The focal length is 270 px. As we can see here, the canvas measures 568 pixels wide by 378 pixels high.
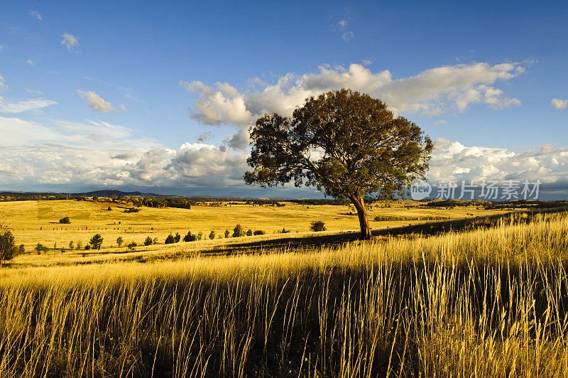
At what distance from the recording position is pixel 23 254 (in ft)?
123

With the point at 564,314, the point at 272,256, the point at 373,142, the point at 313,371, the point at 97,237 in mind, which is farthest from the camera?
the point at 97,237

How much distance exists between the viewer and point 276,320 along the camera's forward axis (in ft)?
14.1

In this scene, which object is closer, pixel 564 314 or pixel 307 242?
pixel 564 314

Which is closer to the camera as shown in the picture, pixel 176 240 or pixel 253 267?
pixel 253 267

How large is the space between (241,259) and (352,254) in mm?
4117

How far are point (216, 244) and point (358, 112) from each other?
935 inches

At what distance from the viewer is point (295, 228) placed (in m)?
75.6

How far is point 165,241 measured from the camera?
51594mm

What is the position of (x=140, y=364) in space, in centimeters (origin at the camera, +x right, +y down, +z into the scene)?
(-166, 203, 317)

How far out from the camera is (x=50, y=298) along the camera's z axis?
6270 millimetres

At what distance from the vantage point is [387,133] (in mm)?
20812

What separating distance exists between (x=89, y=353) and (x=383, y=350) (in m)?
3.57

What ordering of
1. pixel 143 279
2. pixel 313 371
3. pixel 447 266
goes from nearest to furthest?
1. pixel 313 371
2. pixel 447 266
3. pixel 143 279

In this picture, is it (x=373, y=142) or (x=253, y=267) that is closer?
(x=253, y=267)

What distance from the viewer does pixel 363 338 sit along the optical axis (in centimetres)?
319

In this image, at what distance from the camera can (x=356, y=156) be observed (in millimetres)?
20719

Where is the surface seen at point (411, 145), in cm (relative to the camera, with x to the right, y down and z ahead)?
(959, -329, 2059)

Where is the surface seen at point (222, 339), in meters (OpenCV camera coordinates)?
(-0.81, 1.98, 3.61)

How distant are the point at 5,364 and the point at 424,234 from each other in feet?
69.7

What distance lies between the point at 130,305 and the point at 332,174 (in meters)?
15.9

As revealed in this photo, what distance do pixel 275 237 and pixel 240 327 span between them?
106 ft

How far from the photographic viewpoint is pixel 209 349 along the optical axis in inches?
131
